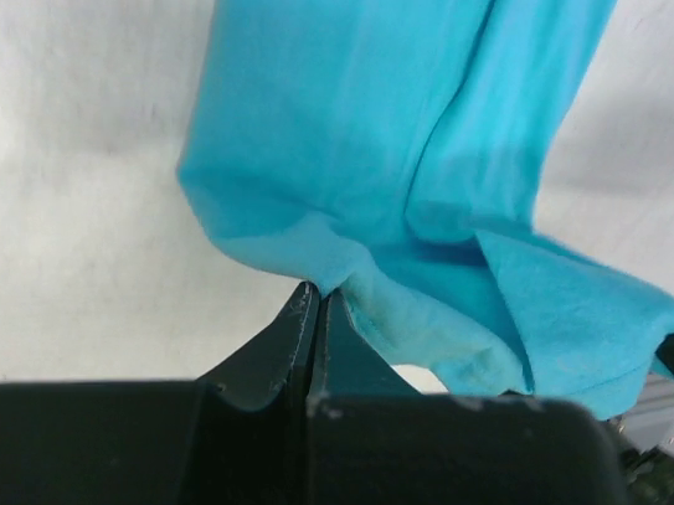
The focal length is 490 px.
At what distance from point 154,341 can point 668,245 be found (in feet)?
1.38

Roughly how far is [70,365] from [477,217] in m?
0.24

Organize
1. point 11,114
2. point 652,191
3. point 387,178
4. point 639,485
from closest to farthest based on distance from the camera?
point 11,114 → point 387,178 → point 652,191 → point 639,485

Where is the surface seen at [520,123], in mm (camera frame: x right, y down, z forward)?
(107, -75, 282)

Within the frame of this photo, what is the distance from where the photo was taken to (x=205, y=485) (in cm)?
4.1

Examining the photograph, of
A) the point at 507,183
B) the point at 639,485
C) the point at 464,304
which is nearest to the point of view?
the point at 464,304

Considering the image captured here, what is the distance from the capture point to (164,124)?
20.7 cm

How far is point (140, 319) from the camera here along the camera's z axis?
0.25 metres

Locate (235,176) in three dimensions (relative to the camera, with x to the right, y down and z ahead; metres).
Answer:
(-0.047, -0.035, 0.226)

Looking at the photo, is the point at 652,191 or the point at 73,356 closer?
the point at 73,356

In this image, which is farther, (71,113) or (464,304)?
(464,304)

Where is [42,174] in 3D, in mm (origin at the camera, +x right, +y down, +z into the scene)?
(-120, -32, 197)

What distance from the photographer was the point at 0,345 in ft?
0.74

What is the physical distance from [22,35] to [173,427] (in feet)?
0.64

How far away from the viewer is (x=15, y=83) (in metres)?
0.18

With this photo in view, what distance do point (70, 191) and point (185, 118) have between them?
5.8 centimetres

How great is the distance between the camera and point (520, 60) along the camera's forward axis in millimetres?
259

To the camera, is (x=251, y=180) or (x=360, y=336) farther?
(x=251, y=180)

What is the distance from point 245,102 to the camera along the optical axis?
0.21 m

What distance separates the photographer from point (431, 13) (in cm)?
22.6

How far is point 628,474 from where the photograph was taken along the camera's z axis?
0.43m

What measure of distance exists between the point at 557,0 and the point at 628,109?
0.359 ft

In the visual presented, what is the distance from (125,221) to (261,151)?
0.07 m
